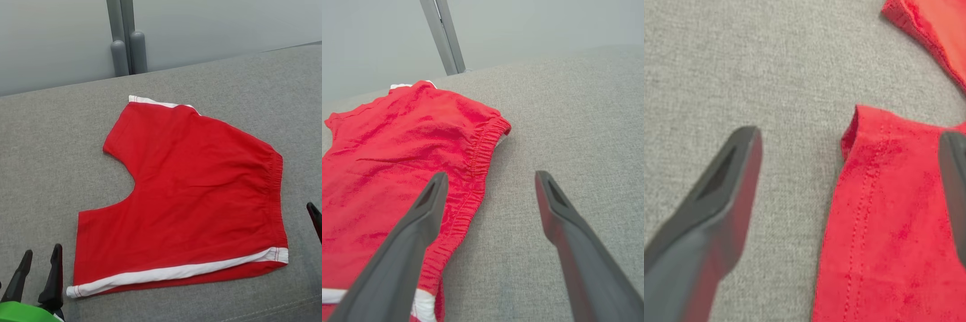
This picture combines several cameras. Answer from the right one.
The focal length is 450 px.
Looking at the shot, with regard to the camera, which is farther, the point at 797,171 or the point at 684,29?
the point at 684,29

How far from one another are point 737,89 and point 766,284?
0.090 m

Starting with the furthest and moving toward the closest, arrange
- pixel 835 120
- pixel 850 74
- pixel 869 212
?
pixel 850 74, pixel 835 120, pixel 869 212

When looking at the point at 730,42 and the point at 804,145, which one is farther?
the point at 730,42

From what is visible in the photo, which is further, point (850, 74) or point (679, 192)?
point (850, 74)

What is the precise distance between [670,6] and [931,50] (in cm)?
16.2

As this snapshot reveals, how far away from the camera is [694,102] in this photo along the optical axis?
0.190 m

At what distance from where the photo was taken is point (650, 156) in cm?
17.0

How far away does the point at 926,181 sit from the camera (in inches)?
7.82

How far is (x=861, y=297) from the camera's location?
16.5cm

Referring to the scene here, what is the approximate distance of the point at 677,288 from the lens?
2.71 inches

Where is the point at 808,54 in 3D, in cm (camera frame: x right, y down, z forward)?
(0.2, -5.8, 23.6)

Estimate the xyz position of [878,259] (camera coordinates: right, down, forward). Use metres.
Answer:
(0.029, 0.038, 0.174)

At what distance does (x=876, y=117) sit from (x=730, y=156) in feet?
0.357

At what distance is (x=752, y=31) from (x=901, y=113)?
91 mm

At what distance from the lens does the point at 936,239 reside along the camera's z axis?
191mm

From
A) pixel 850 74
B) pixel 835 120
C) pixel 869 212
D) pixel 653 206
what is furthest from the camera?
pixel 850 74

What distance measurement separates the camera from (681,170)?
0.171 m

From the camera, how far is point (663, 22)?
0.213 meters

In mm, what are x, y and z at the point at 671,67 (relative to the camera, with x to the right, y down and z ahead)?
(-59, -42, 197)

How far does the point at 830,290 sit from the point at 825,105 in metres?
0.093

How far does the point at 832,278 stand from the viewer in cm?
16.4
